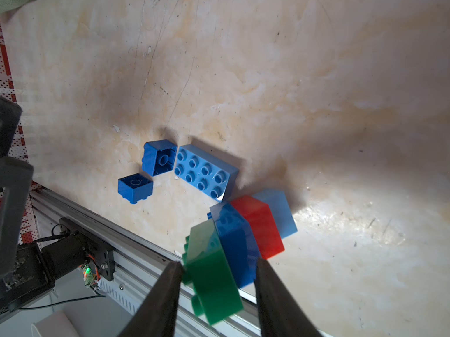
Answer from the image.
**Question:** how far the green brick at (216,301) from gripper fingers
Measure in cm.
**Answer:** That's about 1 cm.

